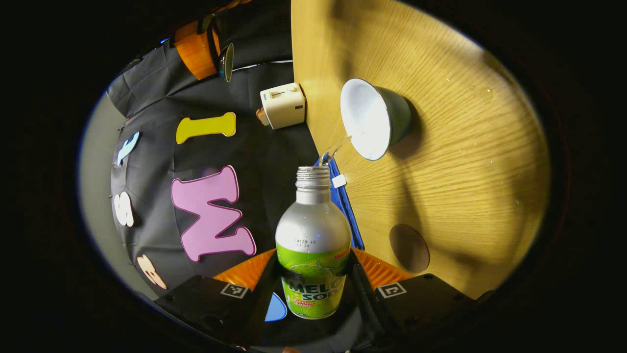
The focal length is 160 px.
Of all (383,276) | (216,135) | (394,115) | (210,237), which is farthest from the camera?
(216,135)

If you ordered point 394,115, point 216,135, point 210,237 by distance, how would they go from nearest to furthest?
1. point 394,115
2. point 210,237
3. point 216,135

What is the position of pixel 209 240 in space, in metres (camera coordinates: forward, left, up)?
(0.375, 0.319, -0.218)

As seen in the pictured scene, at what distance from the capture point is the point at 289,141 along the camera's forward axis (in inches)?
22.35

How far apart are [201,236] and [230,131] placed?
17.73 inches

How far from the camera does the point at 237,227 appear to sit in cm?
40.1

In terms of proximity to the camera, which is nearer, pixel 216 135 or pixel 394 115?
pixel 394 115

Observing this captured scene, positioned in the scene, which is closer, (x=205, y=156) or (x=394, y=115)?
(x=394, y=115)

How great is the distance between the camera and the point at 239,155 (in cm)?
51.0

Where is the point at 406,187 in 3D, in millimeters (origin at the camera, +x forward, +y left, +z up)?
(175, -121, -12)

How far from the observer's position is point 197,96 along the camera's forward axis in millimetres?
452

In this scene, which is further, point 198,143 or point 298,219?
point 198,143

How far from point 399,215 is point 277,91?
0.60 metres

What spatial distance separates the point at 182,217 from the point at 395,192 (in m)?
0.60

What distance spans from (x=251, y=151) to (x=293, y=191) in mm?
225

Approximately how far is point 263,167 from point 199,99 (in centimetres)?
47.2

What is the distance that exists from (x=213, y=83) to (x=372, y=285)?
835 mm

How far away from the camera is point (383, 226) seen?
260 mm

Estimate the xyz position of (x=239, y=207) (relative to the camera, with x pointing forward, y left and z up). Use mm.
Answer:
(438, 223, -97)

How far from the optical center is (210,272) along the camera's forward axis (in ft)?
1.14

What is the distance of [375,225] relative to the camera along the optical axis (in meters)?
0.29

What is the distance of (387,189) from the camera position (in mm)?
221

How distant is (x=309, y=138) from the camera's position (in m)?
0.58
